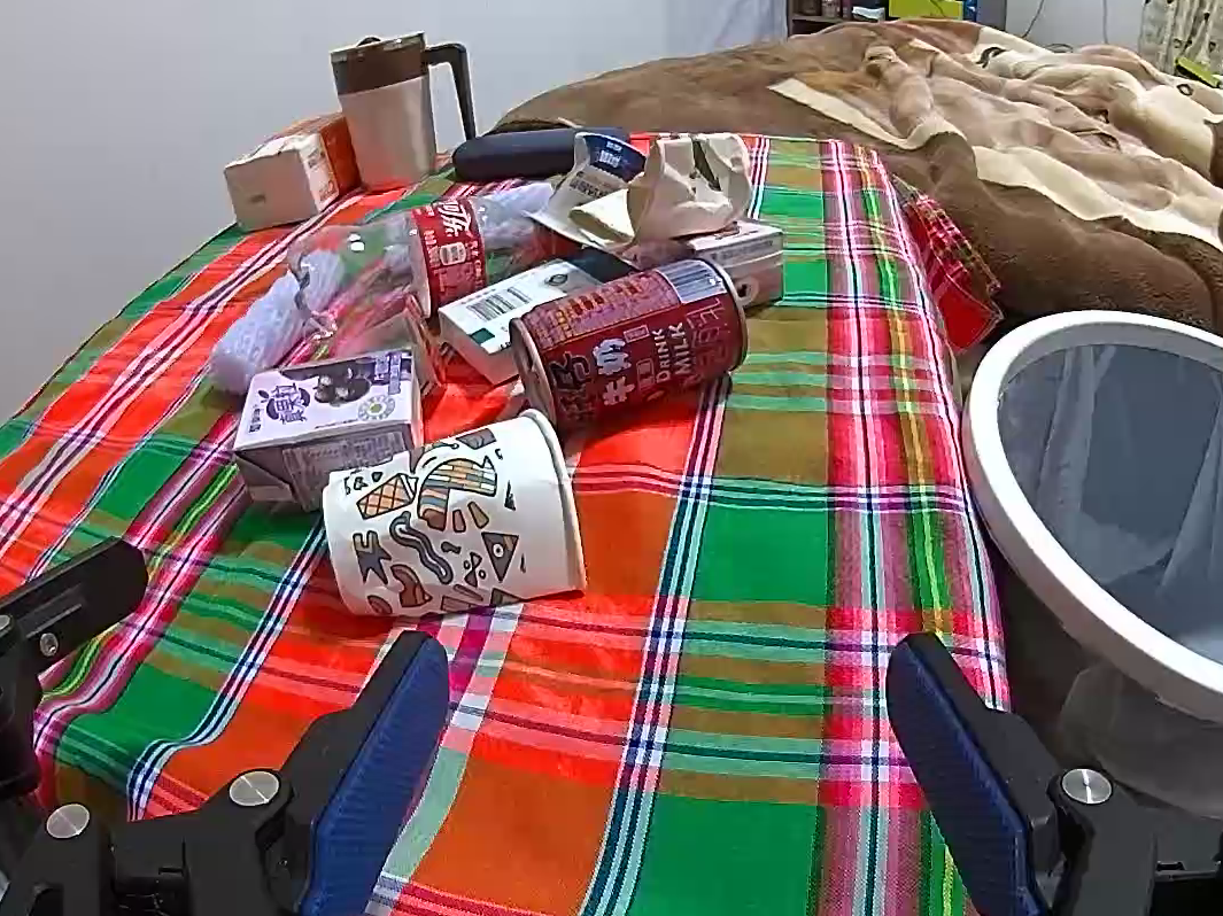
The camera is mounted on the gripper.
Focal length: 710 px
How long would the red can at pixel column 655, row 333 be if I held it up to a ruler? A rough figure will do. About 9 centimeters
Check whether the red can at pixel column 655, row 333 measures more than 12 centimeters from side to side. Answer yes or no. No
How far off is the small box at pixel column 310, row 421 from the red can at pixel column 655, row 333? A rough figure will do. About 13 centimeters
